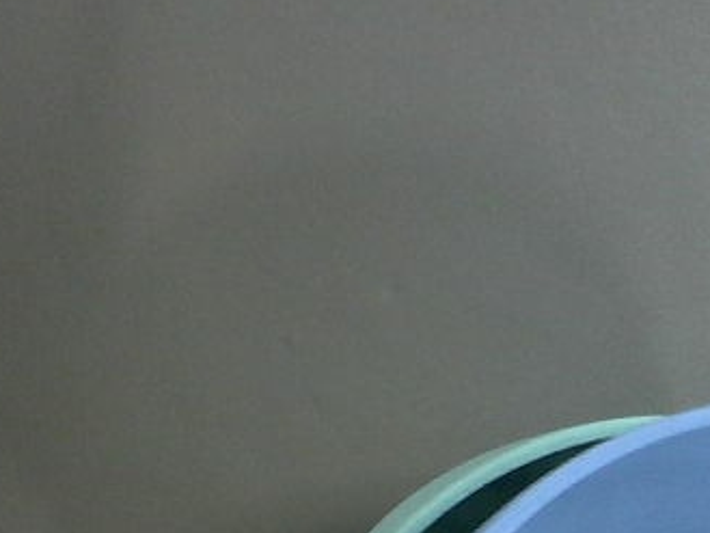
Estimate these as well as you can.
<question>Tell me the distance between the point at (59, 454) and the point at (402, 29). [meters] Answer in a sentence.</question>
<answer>The vector from the point at (59, 454) to the point at (402, 29) has a length of 0.131 m.</answer>
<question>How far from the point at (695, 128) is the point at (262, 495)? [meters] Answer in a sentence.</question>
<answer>The 3D distance between the point at (262, 495) and the point at (695, 128) comes to 0.144 m.</answer>
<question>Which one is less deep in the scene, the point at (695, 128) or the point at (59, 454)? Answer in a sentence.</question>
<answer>Checking the point at (695, 128) against the point at (59, 454), the one with less depth is the point at (59, 454).</answer>
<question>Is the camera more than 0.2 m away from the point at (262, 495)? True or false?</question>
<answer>True</answer>
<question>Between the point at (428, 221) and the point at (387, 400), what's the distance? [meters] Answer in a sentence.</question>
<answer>The point at (428, 221) and the point at (387, 400) sit about 0.045 m from each other.</answer>
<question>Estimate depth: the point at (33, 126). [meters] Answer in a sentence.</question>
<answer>The range from the camera to the point at (33, 126) is 0.231 m.</answer>
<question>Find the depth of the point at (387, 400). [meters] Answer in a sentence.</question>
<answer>Relative to the camera, the point at (387, 400) sits at a depth of 0.245 m.</answer>
